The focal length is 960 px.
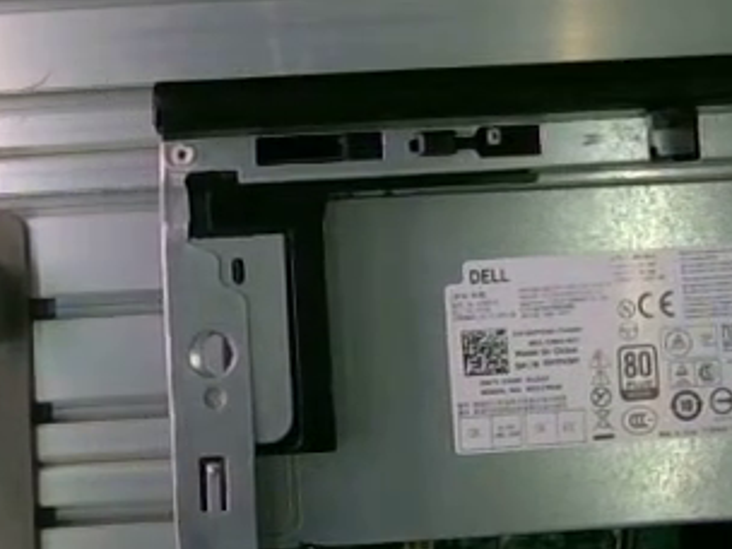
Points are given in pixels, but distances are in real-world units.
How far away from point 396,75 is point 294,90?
2.2 centimetres

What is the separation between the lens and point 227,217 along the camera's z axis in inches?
7.70

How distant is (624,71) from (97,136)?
0.701 feet

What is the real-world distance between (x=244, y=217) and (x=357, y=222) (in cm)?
2.7

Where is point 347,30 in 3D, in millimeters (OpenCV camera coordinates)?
(-7, -95, 370)

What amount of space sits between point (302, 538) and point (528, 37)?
0.240 metres

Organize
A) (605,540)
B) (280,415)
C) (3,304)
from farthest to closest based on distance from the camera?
(605,540) → (3,304) → (280,415)

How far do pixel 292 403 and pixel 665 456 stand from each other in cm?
8.6

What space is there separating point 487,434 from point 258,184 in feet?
0.246

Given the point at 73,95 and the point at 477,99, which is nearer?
the point at 477,99

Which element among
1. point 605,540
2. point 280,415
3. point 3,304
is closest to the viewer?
point 280,415

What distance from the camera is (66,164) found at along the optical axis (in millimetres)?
354

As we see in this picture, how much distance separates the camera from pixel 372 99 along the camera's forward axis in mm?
201

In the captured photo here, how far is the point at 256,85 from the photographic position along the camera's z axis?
7.82 inches

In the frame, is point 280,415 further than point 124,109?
No

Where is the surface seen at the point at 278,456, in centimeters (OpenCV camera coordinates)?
(-1.9, 3.9, 20.9)

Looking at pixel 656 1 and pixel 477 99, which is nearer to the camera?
pixel 477 99

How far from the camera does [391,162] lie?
0.667 feet

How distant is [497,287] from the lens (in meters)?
0.217

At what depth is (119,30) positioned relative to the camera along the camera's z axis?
356mm

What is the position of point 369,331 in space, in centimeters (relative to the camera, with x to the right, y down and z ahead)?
(0.0, 1.2, 21.2)

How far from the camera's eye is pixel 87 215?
355mm

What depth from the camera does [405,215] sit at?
8.37 inches
